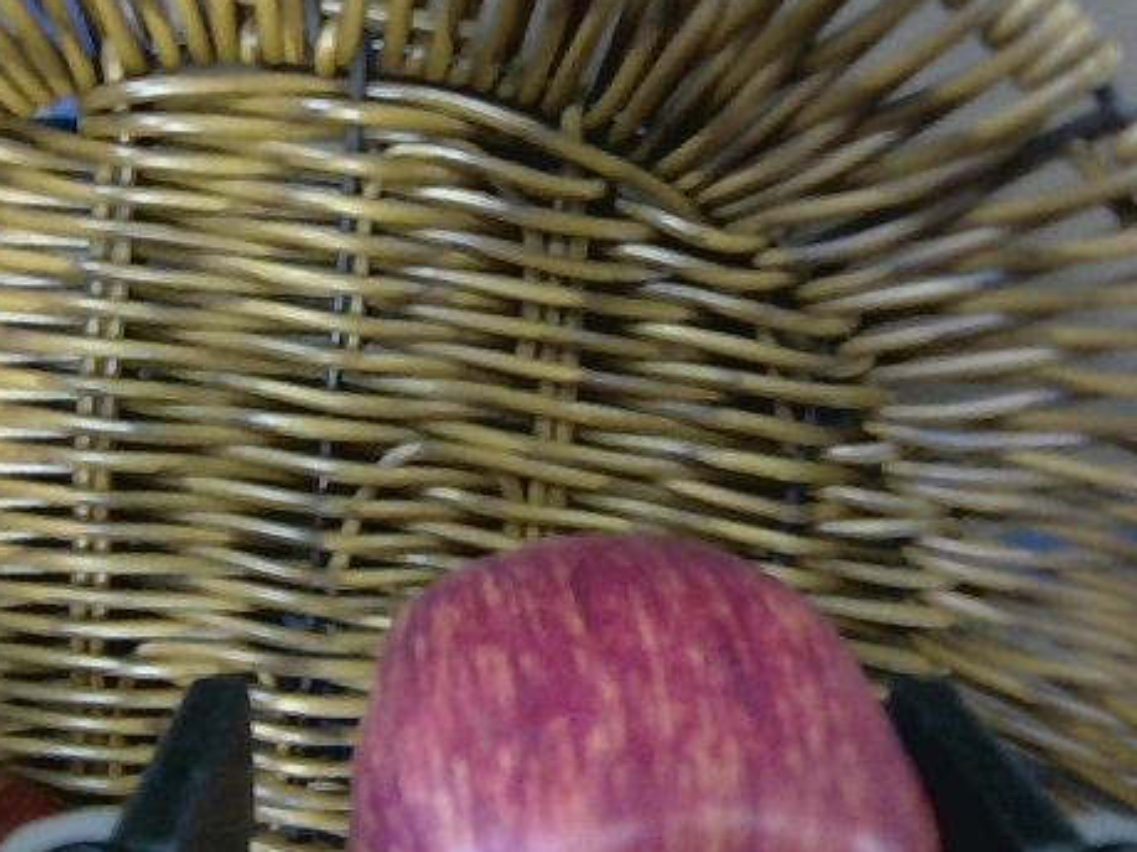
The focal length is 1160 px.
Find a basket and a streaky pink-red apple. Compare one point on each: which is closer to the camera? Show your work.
Basket: at (241, 189), depth ≈ 15.7 cm
Streaky pink-red apple: at (627, 741), depth ≈ 10.8 cm
Comparison: 10.8 < 15.7
Closer: streaky pink-red apple
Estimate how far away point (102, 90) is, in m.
0.154
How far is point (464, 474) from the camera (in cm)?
16.6
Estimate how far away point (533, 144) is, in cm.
15.4
